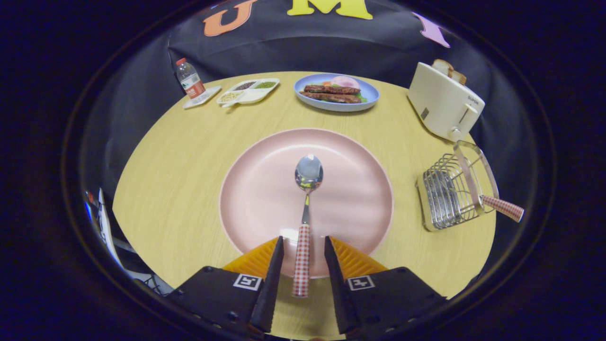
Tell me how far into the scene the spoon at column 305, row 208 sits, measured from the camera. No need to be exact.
6 in.

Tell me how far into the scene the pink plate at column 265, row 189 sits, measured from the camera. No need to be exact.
7 in.

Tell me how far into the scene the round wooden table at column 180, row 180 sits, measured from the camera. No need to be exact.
8 in.

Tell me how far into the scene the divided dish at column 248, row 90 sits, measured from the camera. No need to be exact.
13 in.

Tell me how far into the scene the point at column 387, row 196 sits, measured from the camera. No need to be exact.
6 in.

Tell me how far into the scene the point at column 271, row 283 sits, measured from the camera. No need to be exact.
3 in.

